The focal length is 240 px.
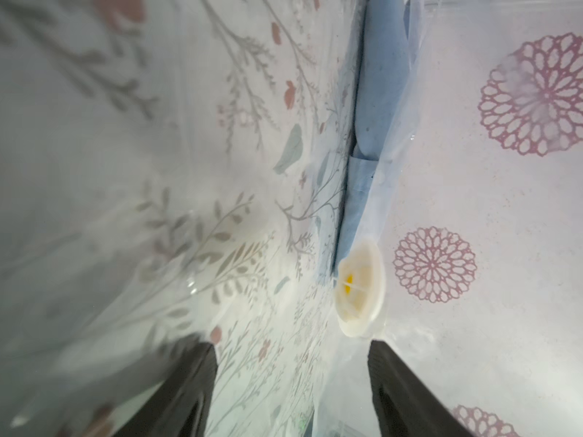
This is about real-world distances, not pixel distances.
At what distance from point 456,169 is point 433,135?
3.39 inches

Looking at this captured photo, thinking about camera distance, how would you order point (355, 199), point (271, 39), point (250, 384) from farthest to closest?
point (355, 199) > point (250, 384) > point (271, 39)

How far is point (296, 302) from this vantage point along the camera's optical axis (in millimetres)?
175

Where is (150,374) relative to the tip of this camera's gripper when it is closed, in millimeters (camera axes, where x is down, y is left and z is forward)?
(-11, 40, -29)

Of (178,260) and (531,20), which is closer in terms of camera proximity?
(178,260)

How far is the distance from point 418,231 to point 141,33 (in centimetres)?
62.0

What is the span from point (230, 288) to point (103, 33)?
7.6 cm

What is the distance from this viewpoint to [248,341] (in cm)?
11.8

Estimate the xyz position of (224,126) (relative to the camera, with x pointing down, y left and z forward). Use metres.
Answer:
(-0.026, 0.020, 0.075)

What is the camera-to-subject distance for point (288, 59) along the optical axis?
0.324ft

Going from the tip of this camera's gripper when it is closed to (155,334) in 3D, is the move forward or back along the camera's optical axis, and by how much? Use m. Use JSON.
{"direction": "back", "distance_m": 0.030}

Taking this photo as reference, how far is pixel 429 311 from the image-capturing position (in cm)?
57.8

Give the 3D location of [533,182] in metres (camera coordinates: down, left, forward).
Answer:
(-0.067, -0.480, 0.470)

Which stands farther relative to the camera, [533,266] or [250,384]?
[533,266]

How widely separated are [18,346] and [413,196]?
2.052 feet

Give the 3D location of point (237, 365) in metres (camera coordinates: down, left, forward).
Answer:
(0.063, 0.024, 0.112)

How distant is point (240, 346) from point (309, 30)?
0.452ft

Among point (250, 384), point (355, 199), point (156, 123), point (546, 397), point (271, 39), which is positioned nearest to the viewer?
point (156, 123)

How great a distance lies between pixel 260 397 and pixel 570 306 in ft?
2.134

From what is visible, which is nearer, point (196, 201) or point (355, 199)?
point (196, 201)

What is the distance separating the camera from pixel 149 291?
0.063 meters

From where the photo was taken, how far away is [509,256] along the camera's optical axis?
0.499 metres

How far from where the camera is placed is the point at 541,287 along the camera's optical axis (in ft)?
1.582

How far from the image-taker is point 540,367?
19.49 inches

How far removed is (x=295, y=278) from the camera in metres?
0.164

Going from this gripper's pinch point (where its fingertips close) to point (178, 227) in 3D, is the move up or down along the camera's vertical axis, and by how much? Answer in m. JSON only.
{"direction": "up", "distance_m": 0.048}

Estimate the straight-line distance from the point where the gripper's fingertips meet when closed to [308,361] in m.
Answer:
0.184
